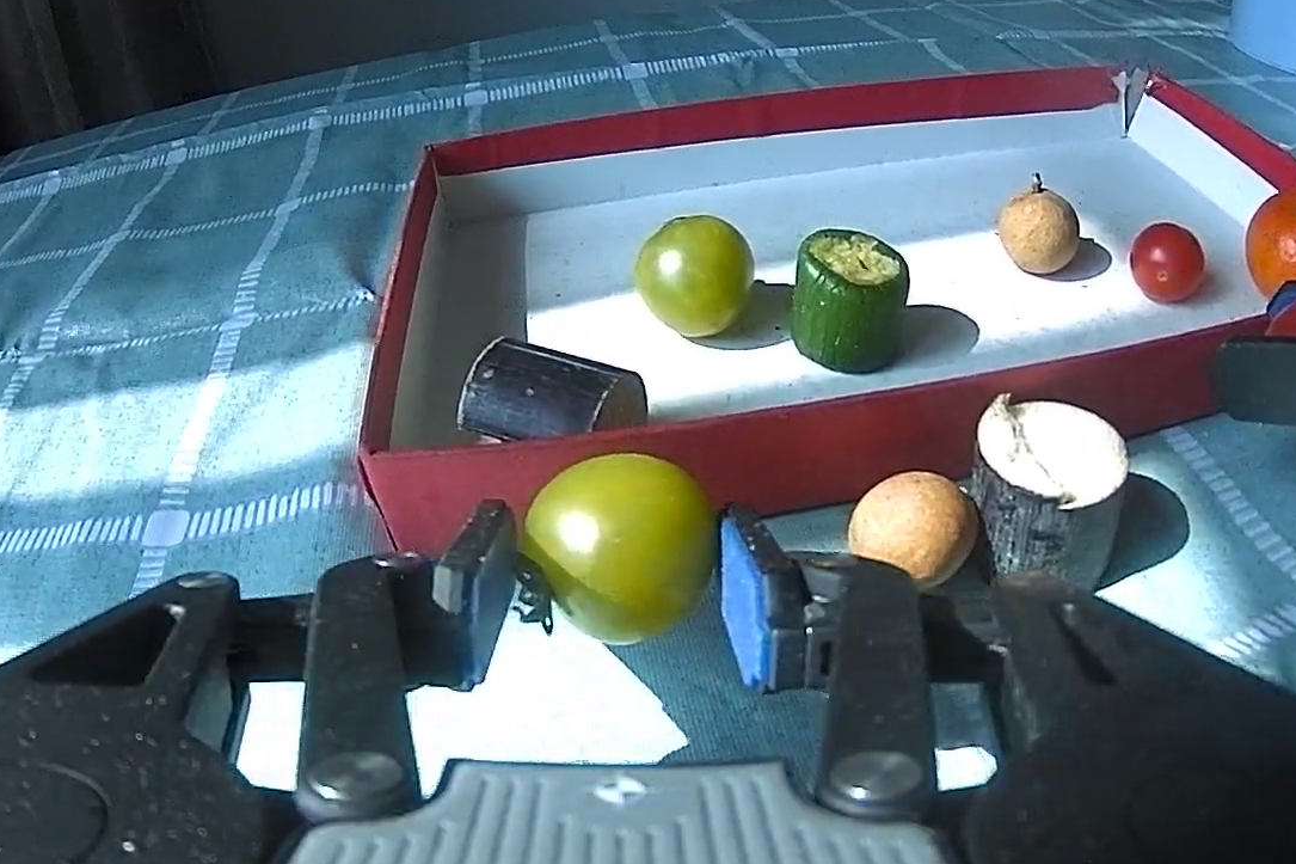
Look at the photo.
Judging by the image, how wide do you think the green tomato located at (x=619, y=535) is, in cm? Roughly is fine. 3
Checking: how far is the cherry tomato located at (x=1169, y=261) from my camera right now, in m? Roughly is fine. 0.24
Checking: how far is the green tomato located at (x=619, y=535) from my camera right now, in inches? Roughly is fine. 5
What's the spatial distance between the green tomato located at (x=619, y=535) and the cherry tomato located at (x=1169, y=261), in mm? 207
